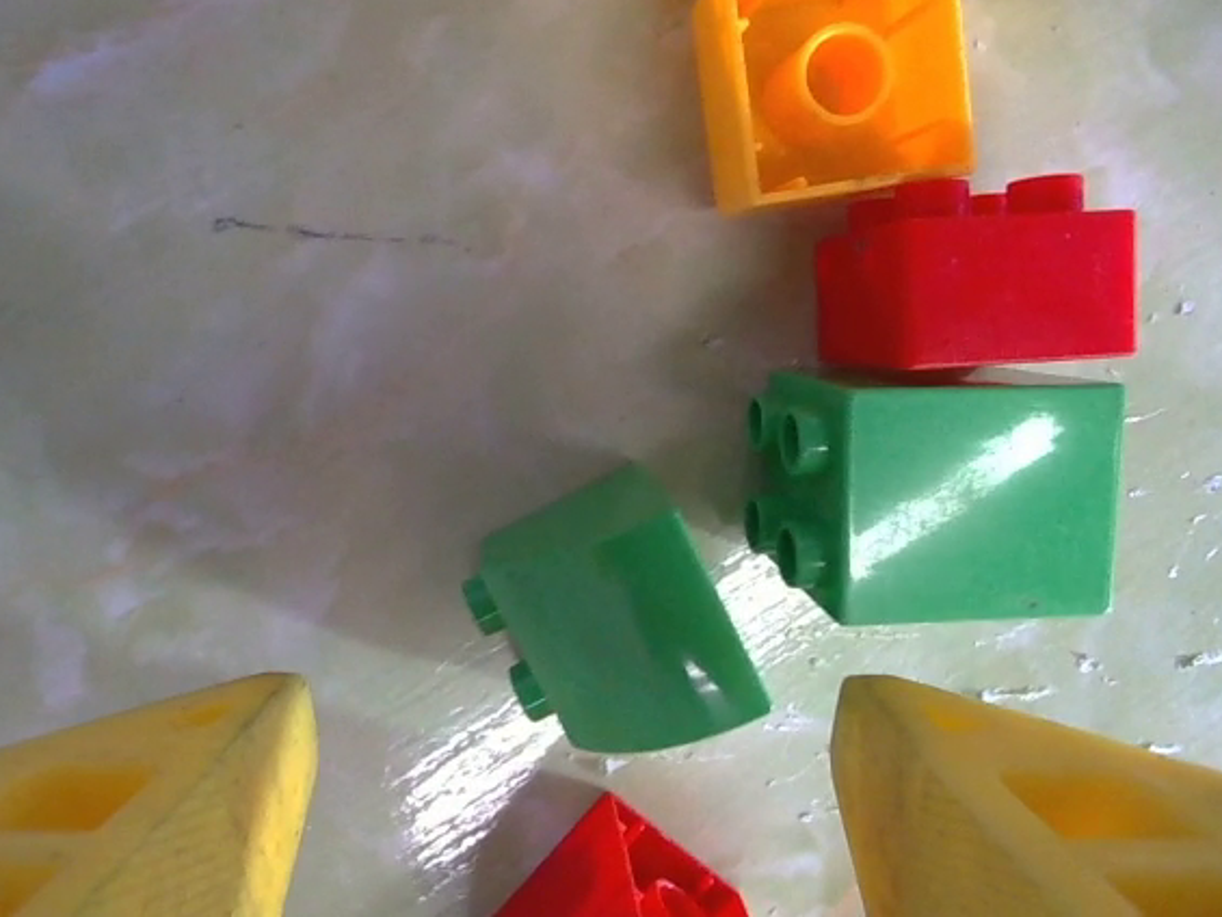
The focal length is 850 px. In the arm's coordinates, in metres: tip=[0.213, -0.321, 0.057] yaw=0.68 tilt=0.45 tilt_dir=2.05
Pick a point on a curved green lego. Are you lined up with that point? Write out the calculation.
Curved green lego: pixel (617, 613)
Spot straight below the gripper: (558, 606)
Error right in the picture: about 0.008 m
Error up in the picture: about 0.000 m
Picture right, in the arm's axes = (cos(yaw), sin(yaw)) = (cos(0.68), sin(0.68)) = (0.778, 0.629)
Picture up, in the arm's axes = (-sin(yaw), cos(yaw)) = (-0.629, 0.778)
Move = error right * picture right + error up * picture up = 0.008 * (0.778, 0.629) + 0.000 * (-0.629, 0.778) = (0.006, 0.005) m
New position = tip + move = (0.213, -0.321) + (0.006, 0.005) = (0.219, -0.316) m
Length of the move = sqrt(0.006^2 + 0.005^2) = 0.008 m
Lined up (within 0.02 m)? 0.008 < 0.02, so yes
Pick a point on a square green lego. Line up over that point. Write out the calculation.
Square green lego: pixel (944, 494)
Spot straight below the gripper: (558, 606)
Error right in the picture: about 0.049 m
Error up in the picture: about 0.017 m
Picture right, in the arm's axes = (cos(yaw), sin(yaw)) = (cos(0.68), sin(0.68)) = (0.778, 0.629)
Picture up, in the arm's axes = (-sin(yaw), cos(yaw)) = (-0.629, 0.778)
Move = error right * picture right + error up * picture up = 0.049 * (0.778, 0.629) + 0.017 * (-0.629, 0.778) = (0.027, 0.044) m
New position = tip + move = (0.213, -0.321) + (0.027, 0.044) = (0.240, -0.277) m
Length of the move = sqrt(0.027^2 + 0.044^2) = 0.052 m
Lined up before moving (within 0.02 m)? 0.052 >= 0.02, so no
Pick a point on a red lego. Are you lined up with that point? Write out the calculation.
Red lego: pixel (617, 870)
Spot straight below the gripper: (558, 606)
Error right in the picture: about 0.010 m
Error up in the picture: about -0.043 m
Picture right, in the arm's axes = (cos(yaw), sin(yaw)) = (cos(0.68), sin(0.68)) = (0.778, 0.629)
Picture up, in the arm's axes = (-sin(yaw), cos(yaw)) = (-0.629, 0.778)
Move = error right * picture right + error up * picture up = 0.010 * (0.778, 0.629) + (-0.043) * (-0.629, 0.778) = (0.035, -0.027) m
New position = tip + move = (0.213, -0.321) + (0.035, -0.027) = (0.248, -0.348) m
Length of the move = sqrt(0.035^2 + (-0.027)^2) = 0.044 m
Lined up (within 0.02 m)? 0.044 >= 0.02, so no
